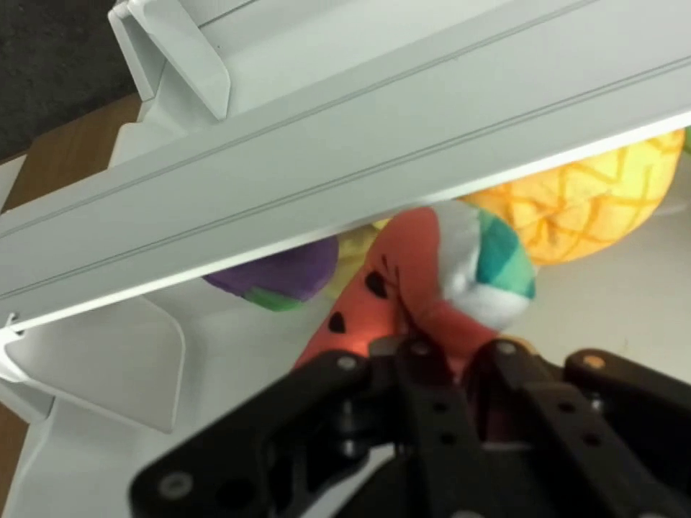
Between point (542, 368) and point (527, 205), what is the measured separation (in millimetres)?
94

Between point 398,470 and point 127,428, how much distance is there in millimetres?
328

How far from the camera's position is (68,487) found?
0.326 metres

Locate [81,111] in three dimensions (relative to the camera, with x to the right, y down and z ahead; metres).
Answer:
(-0.715, -0.401, 1.413)

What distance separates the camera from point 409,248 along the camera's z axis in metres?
0.151

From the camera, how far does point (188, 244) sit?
0.234m

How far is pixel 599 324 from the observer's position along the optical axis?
0.299m

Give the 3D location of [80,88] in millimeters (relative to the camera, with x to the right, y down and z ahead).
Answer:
(-685, -443, 1348)

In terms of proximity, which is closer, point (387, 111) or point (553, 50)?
point (553, 50)

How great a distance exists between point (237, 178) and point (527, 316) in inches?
7.47

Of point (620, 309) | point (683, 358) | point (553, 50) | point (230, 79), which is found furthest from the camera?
point (230, 79)

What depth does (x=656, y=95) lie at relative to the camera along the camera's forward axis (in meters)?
0.172

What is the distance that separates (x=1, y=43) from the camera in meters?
1.236

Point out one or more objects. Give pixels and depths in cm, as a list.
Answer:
- watermelon plushy (427, 280): 14.3 cm

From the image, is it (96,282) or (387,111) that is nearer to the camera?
(387,111)

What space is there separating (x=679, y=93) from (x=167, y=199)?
0.709 feet

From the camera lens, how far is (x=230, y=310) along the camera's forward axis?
0.409 metres

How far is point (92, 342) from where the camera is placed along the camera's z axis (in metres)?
0.306
